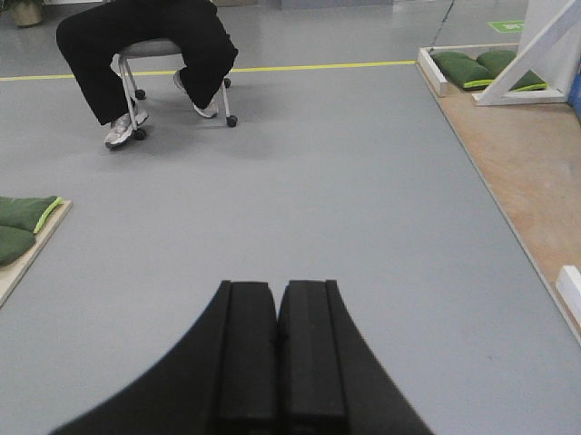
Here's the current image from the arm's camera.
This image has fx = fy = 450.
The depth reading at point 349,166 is 6.1 feet.
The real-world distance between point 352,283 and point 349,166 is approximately 2.2 feet.
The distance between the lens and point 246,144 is 6.8 feet.
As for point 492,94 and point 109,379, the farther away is point 492,94.
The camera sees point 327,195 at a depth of 5.6 feet.
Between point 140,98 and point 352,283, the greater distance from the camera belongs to point 140,98.
